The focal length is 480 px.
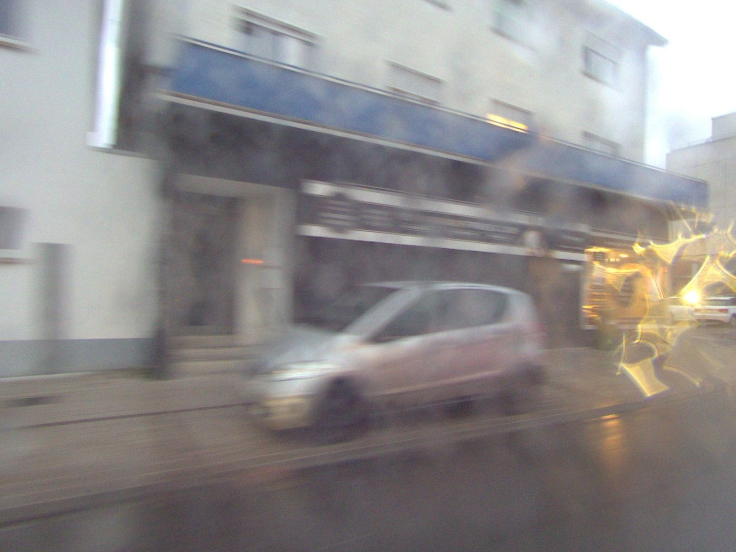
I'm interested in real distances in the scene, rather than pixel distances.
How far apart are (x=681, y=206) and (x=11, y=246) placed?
15.9m

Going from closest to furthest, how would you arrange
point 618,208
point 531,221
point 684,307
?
point 531,221 < point 618,208 < point 684,307

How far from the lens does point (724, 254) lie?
3293 cm

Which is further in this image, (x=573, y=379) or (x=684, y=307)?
(x=684, y=307)

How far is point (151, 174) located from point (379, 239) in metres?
4.09

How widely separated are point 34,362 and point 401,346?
5814 millimetres

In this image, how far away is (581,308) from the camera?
40.6 ft

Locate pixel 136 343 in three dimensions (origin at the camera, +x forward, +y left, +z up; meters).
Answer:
(7.87, 3.80, -1.07)

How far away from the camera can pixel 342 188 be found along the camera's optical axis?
8.63 meters

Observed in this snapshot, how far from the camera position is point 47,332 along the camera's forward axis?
731 centimetres

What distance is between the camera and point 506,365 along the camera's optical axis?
5.96 m

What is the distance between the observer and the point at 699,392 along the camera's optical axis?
7521 millimetres

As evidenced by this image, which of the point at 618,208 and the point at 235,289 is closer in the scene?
the point at 235,289

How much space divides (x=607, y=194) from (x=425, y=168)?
5797mm

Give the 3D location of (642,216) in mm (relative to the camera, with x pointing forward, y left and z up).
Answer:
(13797, -7704, 1617)

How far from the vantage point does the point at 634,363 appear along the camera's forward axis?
9.55 m

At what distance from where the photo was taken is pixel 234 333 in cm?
880

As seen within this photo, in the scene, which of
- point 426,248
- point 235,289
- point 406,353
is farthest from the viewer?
point 426,248

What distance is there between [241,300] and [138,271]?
184 cm

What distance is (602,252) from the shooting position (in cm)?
1297

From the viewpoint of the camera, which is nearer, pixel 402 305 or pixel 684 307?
pixel 402 305

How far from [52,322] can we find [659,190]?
14645 mm

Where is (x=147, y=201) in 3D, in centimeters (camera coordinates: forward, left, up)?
(802, 368, 119)
